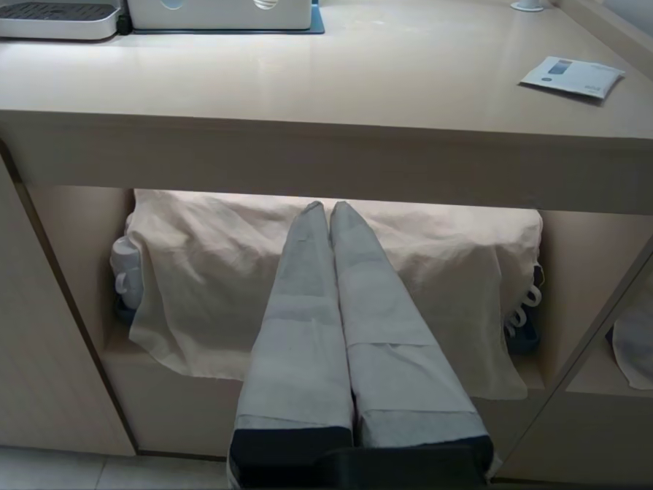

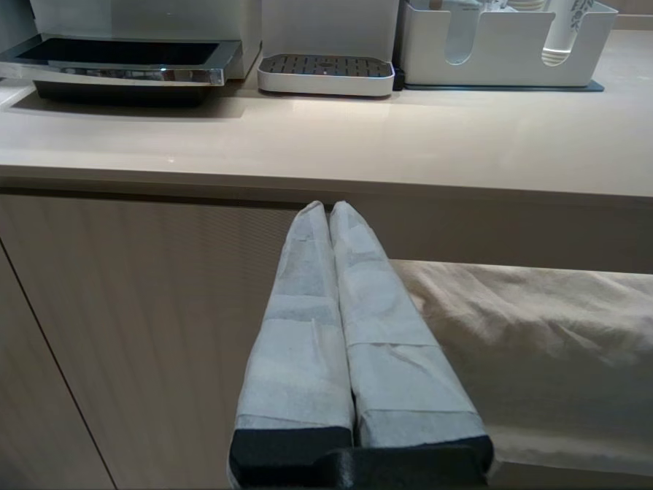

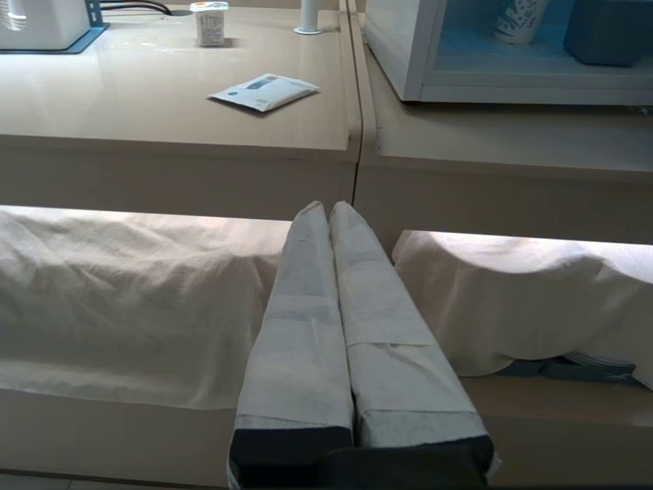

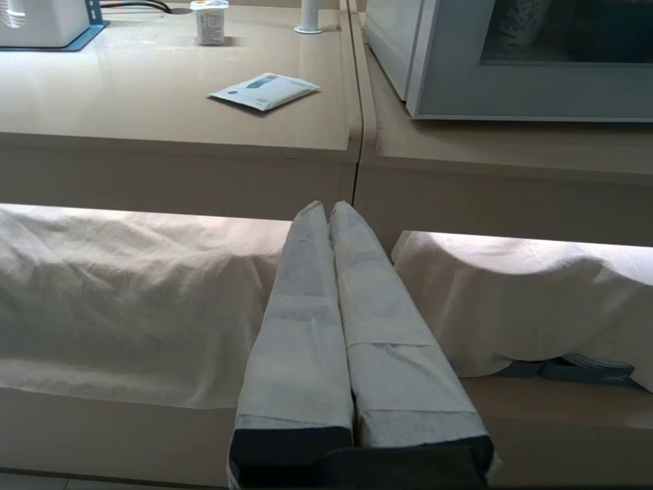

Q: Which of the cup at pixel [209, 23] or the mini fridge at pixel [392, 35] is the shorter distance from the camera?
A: mini fridge
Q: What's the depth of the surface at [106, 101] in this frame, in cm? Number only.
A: 58.1
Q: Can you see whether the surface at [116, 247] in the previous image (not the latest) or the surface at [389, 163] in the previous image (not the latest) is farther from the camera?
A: surface at [116, 247] in the previous image (not the latest)
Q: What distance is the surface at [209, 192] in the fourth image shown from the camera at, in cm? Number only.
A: 55.2
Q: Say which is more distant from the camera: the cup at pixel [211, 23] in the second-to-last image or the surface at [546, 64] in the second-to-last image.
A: cup at pixel [211, 23] in the second-to-last image
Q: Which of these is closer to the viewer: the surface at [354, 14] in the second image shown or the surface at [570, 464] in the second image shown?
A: surface at [354, 14] in the second image shown
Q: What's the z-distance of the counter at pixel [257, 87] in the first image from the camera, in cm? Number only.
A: 57.0
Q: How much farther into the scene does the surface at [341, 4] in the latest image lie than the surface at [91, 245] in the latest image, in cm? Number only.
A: 17.3
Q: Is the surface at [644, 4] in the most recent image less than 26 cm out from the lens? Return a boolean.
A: false
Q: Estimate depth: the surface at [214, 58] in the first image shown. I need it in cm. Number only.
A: 63.5
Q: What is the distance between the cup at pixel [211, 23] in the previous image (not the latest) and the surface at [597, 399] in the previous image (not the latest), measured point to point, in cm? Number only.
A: 95.3
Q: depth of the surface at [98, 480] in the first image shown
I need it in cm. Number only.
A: 104.6
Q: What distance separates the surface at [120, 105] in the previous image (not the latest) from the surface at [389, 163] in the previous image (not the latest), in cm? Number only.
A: 34.6
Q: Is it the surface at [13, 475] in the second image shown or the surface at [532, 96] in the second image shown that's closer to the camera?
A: surface at [532, 96] in the second image shown
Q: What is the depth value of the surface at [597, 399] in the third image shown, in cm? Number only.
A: 89.3
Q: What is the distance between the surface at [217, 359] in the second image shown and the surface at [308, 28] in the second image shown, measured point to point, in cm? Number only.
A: 49.4
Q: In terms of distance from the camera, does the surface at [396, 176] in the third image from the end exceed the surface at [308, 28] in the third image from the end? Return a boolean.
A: false
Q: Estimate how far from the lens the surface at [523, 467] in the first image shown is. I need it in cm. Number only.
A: 107.5
